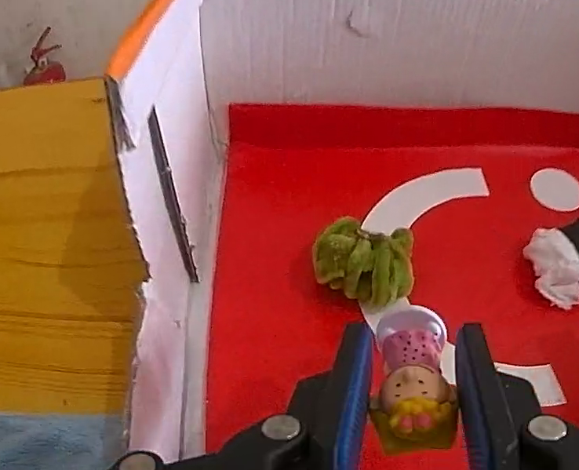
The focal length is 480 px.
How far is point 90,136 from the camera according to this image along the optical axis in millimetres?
284

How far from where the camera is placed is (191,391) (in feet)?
0.560

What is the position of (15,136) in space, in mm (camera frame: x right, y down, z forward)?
(-194, -63, 290)

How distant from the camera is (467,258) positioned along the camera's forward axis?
0.677 feet

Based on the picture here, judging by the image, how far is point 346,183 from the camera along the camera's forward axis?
239mm

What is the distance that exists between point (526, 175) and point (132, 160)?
8.06 inches

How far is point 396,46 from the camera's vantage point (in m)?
0.214

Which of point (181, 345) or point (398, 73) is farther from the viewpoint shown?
point (398, 73)

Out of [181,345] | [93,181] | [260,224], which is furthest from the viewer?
[93,181]

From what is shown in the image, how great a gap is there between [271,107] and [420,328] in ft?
0.498

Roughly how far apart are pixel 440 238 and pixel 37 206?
21.8cm

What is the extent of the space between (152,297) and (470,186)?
16.8 centimetres

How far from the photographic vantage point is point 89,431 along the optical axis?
163 mm

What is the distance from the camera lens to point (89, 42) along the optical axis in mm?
1154

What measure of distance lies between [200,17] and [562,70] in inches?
7.35

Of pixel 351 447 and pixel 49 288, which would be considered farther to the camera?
pixel 49 288

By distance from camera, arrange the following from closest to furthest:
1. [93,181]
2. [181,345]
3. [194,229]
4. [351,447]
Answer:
[351,447], [181,345], [194,229], [93,181]

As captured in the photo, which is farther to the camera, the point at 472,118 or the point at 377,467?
the point at 472,118

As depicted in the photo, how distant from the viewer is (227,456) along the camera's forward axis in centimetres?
7.6

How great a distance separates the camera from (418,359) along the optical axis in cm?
11.3

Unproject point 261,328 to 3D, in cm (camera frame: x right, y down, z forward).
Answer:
(-1.2, 3.6, 18.8)

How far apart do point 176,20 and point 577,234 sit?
191 mm

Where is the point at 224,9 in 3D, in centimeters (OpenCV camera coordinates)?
(-3.4, -10.0, 20.0)
